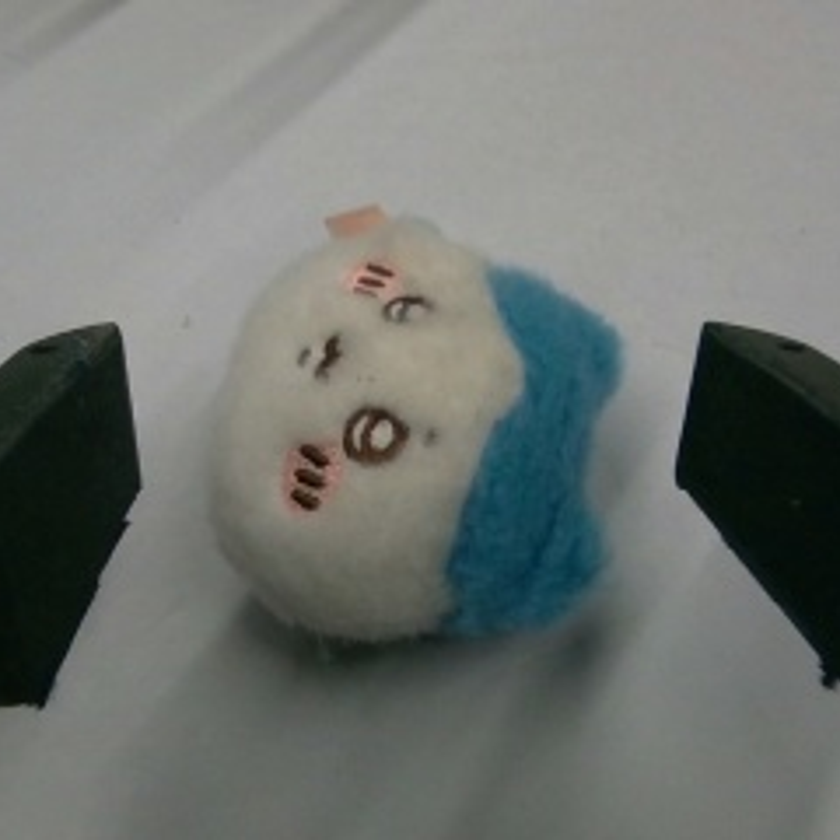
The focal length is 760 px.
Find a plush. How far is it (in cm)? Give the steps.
Location: (418, 386)
Edges: (396, 639), (430, 224)
Apparent size = sqrt((430 - 396)^2 + (639 - 224)^2) = 416 px
True size ≈ 5.5 cm
Depth = focal length * true size / apparent size = 760 * 5.5 / 416 = 10.0 cm
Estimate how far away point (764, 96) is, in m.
0.17
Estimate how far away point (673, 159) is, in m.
0.16
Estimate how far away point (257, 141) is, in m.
0.17
